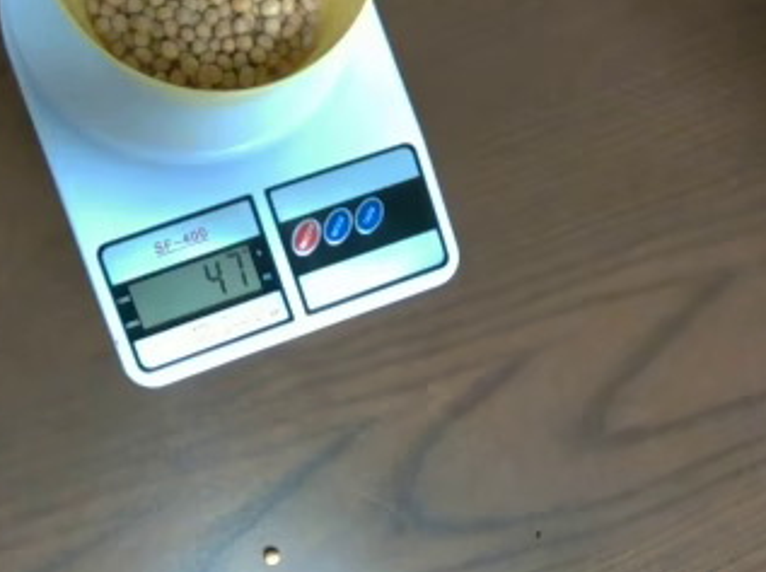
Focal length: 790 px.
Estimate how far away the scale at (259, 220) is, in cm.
33.4
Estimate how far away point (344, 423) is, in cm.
35.0
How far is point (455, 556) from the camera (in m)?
0.354
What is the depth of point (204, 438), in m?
0.343
